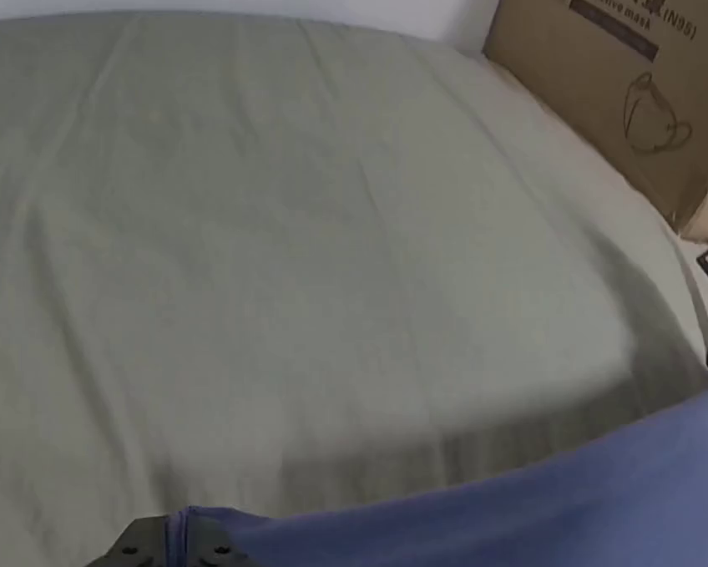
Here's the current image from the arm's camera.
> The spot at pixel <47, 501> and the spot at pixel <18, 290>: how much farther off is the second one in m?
0.066 meters
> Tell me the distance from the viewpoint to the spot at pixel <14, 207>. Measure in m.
0.271 meters
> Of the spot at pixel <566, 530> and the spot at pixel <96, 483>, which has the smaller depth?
The spot at pixel <96, 483>
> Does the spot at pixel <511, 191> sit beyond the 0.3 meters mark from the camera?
Yep
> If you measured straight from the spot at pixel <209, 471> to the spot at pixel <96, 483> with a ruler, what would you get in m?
0.054 meters
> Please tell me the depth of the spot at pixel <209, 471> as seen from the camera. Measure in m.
0.204 meters
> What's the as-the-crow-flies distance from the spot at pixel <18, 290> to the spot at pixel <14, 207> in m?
0.084 meters
